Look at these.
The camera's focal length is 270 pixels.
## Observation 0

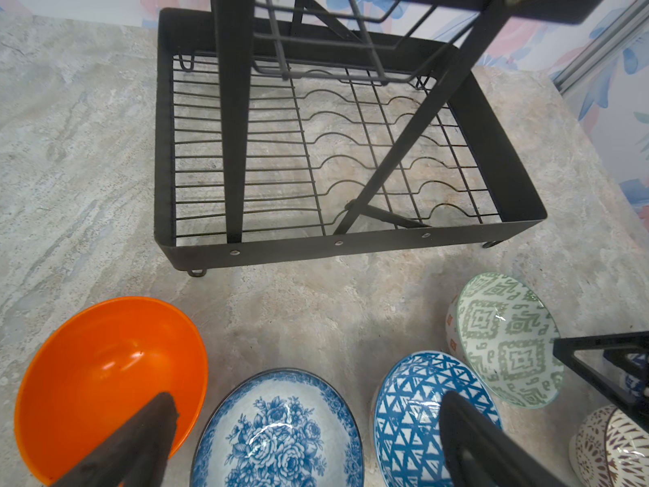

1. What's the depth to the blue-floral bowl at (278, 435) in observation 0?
23 centimeters
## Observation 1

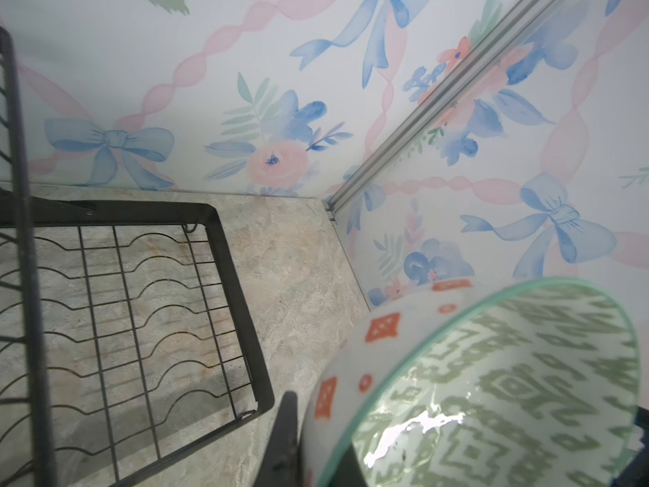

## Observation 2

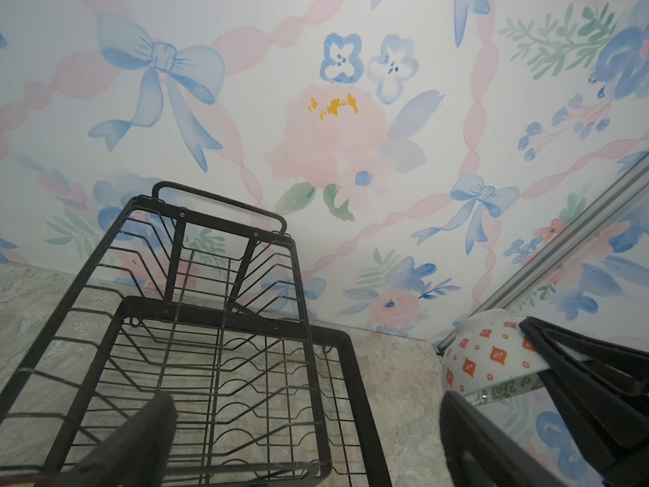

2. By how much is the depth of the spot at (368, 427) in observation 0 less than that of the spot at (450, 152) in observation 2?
22 centimeters
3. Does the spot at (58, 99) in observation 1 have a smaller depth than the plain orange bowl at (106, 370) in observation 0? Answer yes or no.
no
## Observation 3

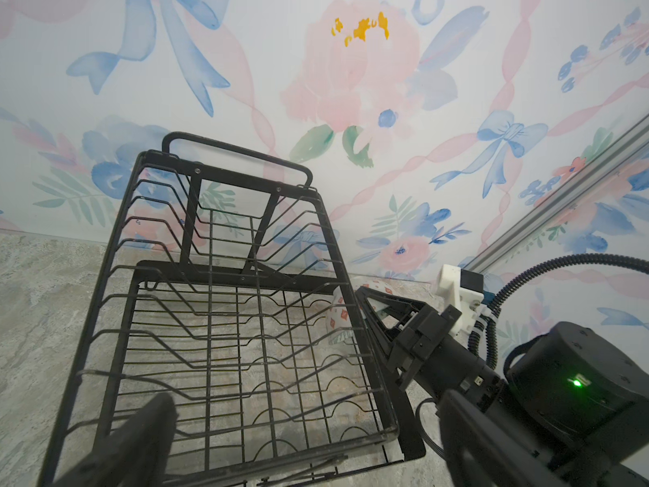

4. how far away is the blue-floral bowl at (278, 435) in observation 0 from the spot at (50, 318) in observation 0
22 centimeters
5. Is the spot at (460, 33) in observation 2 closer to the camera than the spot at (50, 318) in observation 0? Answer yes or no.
no
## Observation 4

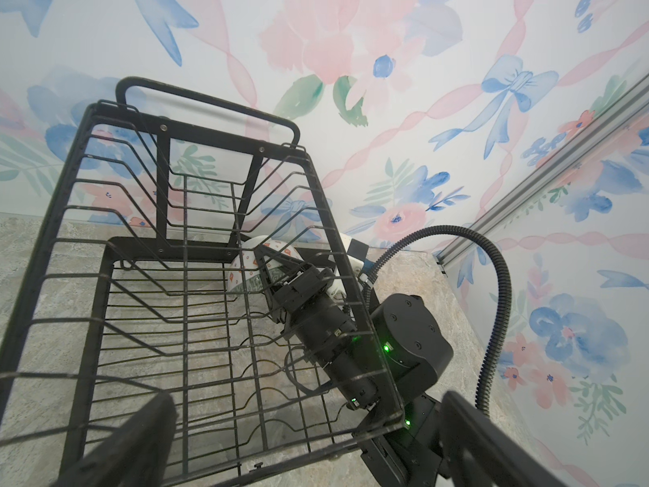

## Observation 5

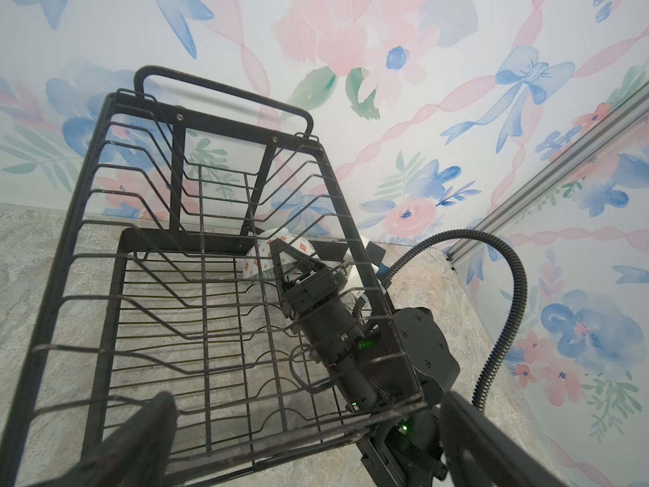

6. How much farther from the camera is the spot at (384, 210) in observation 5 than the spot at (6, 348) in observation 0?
42 centimeters
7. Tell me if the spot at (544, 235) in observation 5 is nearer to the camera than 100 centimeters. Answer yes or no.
yes
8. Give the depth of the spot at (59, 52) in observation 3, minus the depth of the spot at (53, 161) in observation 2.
-9 centimeters
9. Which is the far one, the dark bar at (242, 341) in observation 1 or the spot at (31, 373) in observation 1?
the dark bar at (242, 341) in observation 1
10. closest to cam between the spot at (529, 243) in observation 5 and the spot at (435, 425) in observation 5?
the spot at (435, 425) in observation 5
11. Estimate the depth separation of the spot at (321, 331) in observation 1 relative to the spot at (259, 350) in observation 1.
17 centimeters
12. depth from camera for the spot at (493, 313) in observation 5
73 centimeters
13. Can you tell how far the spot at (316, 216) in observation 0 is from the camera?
33 centimeters
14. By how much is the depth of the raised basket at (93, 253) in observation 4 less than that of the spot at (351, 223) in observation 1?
37 centimeters
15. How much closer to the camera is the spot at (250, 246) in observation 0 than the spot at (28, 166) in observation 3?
12 centimeters
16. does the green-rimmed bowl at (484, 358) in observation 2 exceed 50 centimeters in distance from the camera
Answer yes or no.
no
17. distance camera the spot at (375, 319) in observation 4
25 centimeters
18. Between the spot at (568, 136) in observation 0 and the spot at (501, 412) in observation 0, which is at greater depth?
the spot at (568, 136) in observation 0
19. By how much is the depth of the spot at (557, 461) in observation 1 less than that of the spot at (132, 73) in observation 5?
20 centimeters
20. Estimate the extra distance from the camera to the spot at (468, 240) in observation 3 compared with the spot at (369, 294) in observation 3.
39 centimeters
